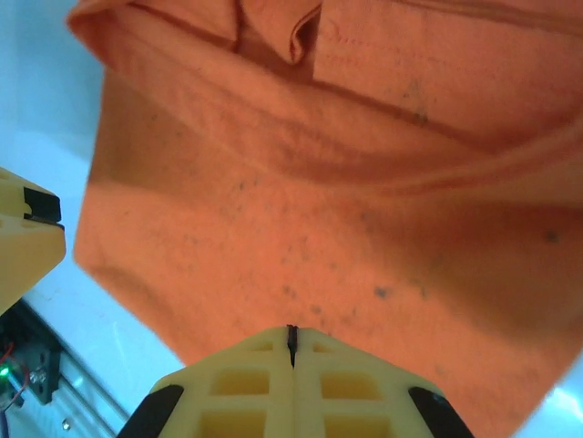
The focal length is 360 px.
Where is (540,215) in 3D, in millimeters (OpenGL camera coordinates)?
(75, 1, -106)

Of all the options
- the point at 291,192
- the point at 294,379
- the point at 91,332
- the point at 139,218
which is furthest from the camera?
the point at 91,332

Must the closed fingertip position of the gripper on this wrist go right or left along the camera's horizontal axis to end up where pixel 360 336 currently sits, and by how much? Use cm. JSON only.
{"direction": "right", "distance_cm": 2.7}

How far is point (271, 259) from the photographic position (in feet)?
0.534

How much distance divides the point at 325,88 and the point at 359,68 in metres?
0.015

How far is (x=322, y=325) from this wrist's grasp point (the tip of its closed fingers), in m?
0.061

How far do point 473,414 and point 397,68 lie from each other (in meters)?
0.124

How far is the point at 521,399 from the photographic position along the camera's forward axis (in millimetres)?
115

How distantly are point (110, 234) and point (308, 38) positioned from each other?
0.542 feet

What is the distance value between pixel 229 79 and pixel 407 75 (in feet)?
0.239

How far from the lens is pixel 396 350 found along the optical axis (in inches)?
5.31

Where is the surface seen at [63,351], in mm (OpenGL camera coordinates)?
(-197, -115, -307)

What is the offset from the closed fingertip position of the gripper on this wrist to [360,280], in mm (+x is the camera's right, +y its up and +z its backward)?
(26, 10, -46)

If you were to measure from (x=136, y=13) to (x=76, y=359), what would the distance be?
10.57 inches

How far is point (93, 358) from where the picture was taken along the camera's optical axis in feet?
0.911

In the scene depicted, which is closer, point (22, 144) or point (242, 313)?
point (242, 313)

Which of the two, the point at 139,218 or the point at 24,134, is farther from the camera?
the point at 24,134

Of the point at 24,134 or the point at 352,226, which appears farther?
the point at 24,134

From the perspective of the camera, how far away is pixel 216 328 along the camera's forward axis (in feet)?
0.604

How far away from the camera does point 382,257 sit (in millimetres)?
133

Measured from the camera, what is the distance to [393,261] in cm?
13.1

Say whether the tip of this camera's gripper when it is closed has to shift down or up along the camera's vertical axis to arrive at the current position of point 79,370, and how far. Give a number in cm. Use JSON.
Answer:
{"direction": "down", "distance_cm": 9.2}

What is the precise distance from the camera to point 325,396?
71 mm

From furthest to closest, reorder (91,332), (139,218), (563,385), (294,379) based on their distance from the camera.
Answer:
(91,332) → (139,218) → (563,385) → (294,379)

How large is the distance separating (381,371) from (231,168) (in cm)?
12.2

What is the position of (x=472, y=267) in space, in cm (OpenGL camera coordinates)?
(6.0, -1.6, -11.7)

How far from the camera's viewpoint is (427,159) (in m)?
0.123
